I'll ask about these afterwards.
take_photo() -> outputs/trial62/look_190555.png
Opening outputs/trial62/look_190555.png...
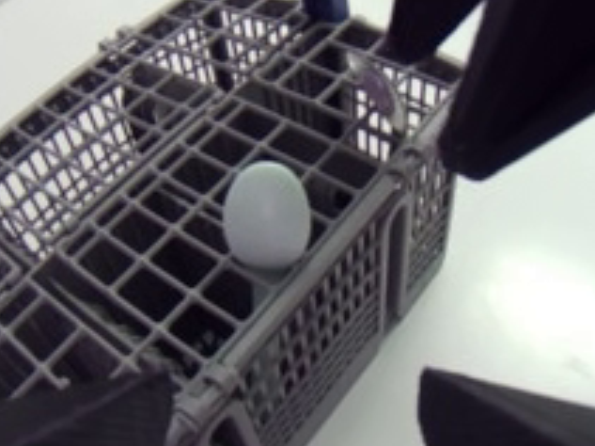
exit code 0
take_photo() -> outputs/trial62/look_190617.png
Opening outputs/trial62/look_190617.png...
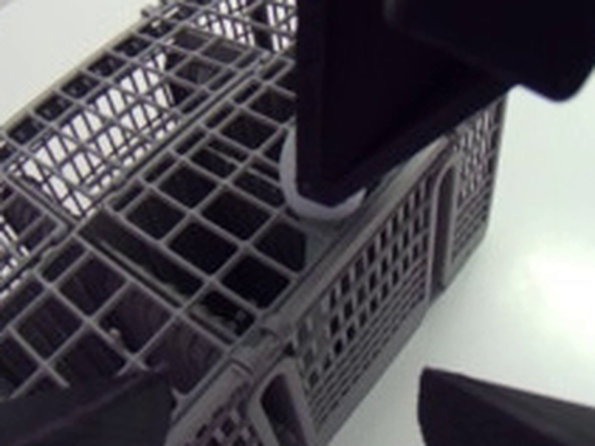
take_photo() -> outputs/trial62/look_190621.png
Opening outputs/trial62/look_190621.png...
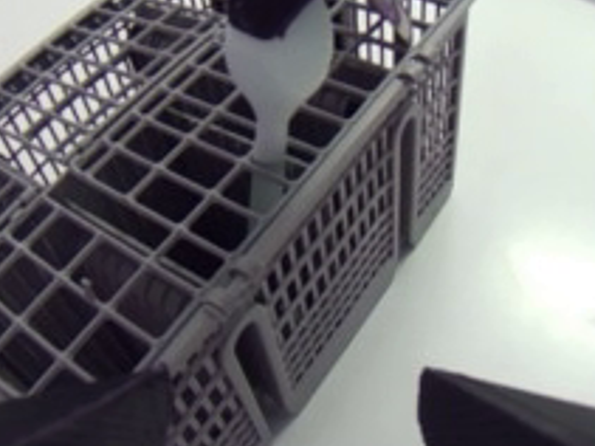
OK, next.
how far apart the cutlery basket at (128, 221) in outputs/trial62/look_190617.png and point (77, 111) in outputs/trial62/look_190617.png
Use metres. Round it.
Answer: About 0.07 meters.
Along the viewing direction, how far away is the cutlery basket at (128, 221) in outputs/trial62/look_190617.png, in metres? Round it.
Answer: Its depth is about 0.19 meters.
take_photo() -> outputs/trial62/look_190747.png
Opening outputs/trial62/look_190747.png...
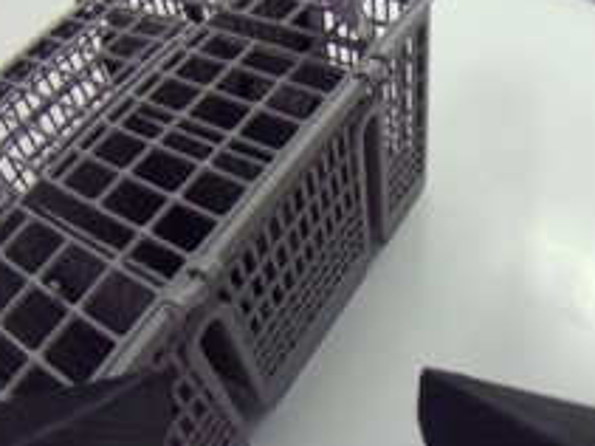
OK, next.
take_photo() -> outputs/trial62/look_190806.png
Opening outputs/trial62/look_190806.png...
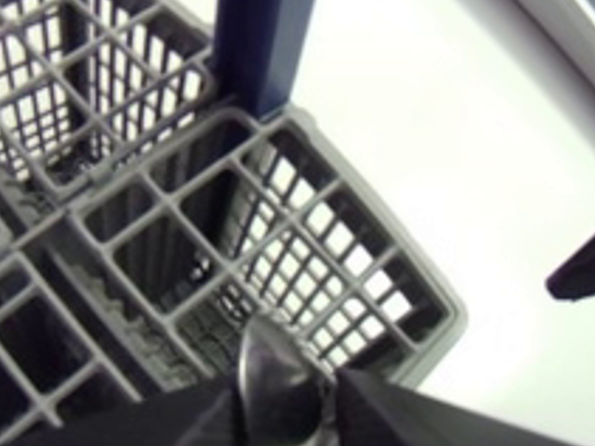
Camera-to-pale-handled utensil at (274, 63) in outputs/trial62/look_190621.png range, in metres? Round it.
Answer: I'd estimate 0.13 meters.
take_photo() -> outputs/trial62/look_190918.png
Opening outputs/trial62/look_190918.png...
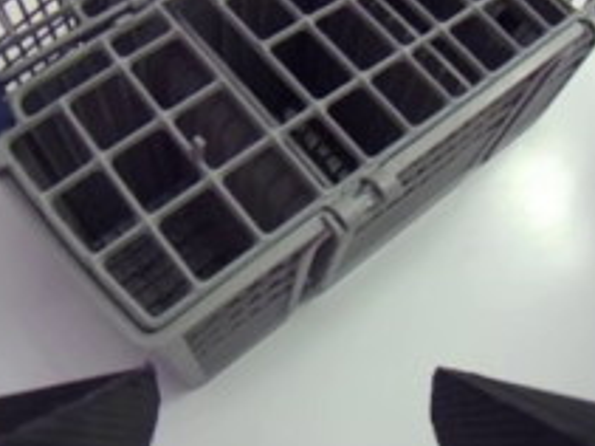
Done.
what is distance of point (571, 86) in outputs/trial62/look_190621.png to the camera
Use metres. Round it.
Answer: About 0.37 meters from the camera.
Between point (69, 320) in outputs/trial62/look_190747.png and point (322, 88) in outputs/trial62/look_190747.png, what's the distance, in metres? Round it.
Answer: The distance is about 0.12 meters.
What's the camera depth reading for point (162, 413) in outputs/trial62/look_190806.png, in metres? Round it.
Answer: Roughly 0.08 meters from the viewpoint.
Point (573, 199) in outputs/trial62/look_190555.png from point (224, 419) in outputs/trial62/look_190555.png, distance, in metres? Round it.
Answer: About 0.25 meters.
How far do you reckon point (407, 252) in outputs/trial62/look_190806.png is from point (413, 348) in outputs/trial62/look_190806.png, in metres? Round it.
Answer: Looks like 0.02 meters.
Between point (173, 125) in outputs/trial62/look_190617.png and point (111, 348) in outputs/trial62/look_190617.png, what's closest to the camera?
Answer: Point (111, 348) in outputs/trial62/look_190617.png is closest.
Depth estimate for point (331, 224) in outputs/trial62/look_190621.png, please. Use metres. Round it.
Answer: Roughly 0.20 meters.
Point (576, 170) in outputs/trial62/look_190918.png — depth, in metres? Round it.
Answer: Around 0.29 meters.
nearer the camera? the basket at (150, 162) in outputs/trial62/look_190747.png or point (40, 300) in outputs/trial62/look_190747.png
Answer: Point (40, 300) in outputs/trial62/look_190747.png is the nearer one.
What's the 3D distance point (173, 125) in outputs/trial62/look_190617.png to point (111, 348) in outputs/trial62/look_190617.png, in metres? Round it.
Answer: Close to 0.09 meters.
